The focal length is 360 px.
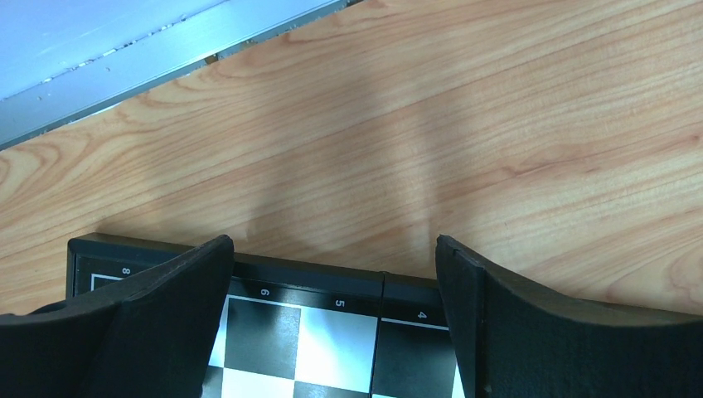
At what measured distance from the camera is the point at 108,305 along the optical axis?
0.247 ft

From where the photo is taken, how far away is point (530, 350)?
0.237 feet

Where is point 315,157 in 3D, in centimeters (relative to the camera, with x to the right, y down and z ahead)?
(-1.4, -1.7, 15.7)

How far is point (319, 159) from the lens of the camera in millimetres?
157

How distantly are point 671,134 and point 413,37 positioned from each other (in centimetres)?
10.9

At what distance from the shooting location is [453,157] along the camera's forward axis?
150mm

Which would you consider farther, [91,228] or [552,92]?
[91,228]

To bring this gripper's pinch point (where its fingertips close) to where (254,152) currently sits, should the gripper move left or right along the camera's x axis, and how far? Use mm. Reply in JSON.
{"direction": "left", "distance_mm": 36}

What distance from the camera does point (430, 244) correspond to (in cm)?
15.4

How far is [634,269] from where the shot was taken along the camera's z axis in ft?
0.47

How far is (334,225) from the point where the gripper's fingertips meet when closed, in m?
0.01

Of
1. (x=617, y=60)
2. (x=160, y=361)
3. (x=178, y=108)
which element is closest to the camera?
(x=160, y=361)

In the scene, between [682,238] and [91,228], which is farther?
[91,228]

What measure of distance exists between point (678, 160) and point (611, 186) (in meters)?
0.03

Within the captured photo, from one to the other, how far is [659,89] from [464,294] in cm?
11.5

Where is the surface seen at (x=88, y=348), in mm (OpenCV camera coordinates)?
(-48, 28, 66)

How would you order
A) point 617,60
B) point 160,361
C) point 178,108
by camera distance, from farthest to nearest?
point 178,108, point 617,60, point 160,361

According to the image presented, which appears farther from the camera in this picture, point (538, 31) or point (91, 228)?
point (91, 228)

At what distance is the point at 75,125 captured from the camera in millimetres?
170

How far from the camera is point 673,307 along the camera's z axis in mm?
144

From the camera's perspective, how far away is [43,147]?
0.17m

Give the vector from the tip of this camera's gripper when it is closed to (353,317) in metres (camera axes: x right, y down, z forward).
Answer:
(0.008, 0.031, 0.001)

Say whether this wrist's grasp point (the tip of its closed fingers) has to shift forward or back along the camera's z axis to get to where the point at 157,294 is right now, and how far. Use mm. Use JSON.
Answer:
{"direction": "back", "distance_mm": 60}

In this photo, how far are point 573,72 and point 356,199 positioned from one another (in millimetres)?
101

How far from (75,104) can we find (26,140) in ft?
0.12

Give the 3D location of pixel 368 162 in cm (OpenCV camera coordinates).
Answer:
(0.9, -1.5, 15.4)

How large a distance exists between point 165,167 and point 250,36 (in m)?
0.07
